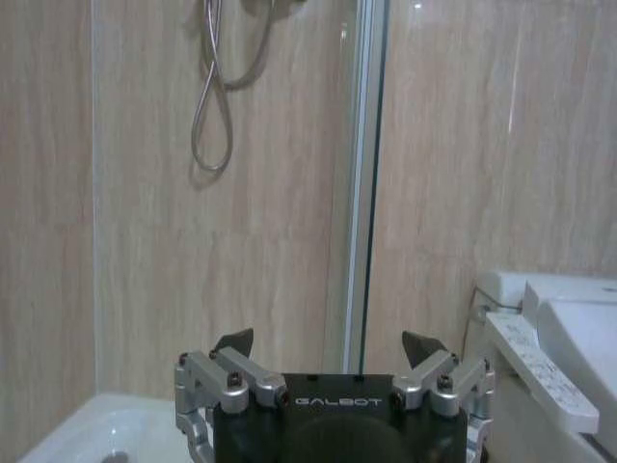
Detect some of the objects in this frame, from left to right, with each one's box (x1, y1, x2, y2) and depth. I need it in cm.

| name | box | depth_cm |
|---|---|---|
| white bathtub | [21, 395, 191, 463] | 96.6 |
| silver shower hose | [191, 0, 276, 174] | 98.6 |
| white electronic toilet | [464, 272, 617, 463] | 67.8 |

